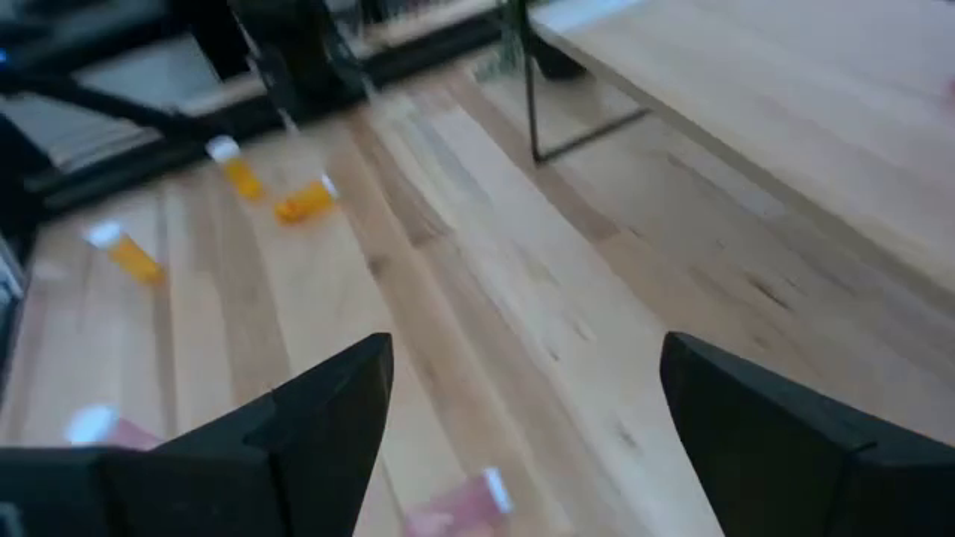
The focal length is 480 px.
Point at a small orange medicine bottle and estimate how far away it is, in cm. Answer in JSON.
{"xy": [309, 202], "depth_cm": 48.9}
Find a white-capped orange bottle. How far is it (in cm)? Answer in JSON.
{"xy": [108, 237], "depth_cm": 42.5}
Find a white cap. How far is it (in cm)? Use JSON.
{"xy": [224, 149], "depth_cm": 48.8}
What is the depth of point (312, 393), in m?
0.073
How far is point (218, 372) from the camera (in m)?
0.387
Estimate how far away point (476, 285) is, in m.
0.402
